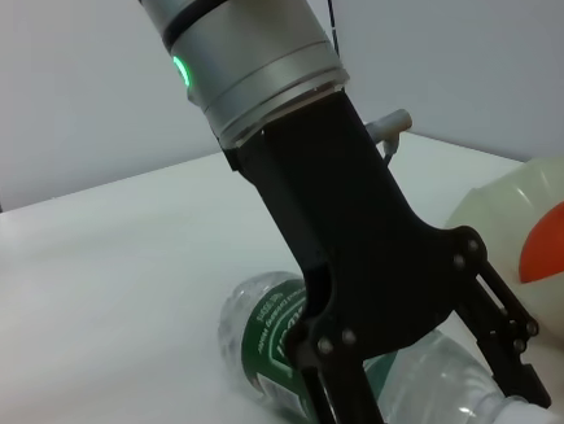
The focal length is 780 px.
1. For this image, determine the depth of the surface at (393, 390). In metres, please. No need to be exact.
0.31 m from the camera.
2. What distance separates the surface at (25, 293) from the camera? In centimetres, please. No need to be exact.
Around 59 cm.
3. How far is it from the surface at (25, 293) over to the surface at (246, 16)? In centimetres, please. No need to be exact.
Somewhere around 39 cm.
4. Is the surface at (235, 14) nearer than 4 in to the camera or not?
no
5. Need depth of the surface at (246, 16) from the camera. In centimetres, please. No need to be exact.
26 cm or so.
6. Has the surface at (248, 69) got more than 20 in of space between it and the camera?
no
